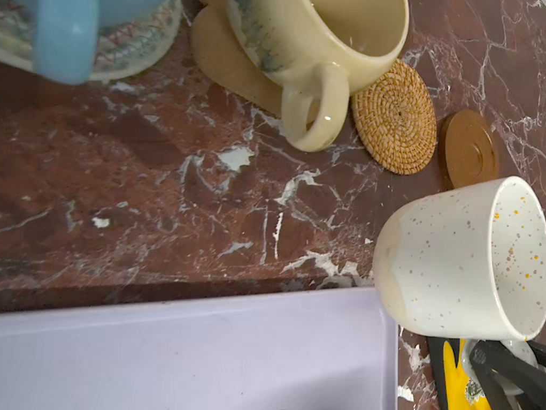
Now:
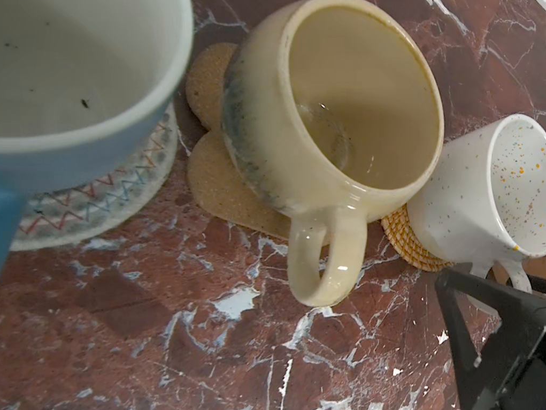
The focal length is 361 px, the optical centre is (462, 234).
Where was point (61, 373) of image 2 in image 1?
[103, 185]
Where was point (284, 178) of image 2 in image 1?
[284, 35]
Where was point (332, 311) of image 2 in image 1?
[313, 181]
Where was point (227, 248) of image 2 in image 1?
[226, 110]
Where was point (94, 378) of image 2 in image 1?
[128, 194]
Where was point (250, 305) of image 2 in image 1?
[247, 162]
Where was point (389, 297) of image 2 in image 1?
[361, 179]
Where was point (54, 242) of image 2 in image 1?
[89, 76]
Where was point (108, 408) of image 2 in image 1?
[141, 219]
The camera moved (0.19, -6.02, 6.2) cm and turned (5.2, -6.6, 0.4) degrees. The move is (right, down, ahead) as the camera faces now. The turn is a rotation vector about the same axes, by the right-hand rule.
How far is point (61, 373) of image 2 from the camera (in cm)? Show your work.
Match in image 1: (103, 185)
Lens distortion: small, but non-square pixels can throw off triangulation
Estimated depth ≈ 15.4 cm
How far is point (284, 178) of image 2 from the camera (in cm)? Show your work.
Match in image 1: (284, 35)
Lens distortion: small, but non-square pixels can throw off triangulation
Estimated depth ≈ 15.4 cm
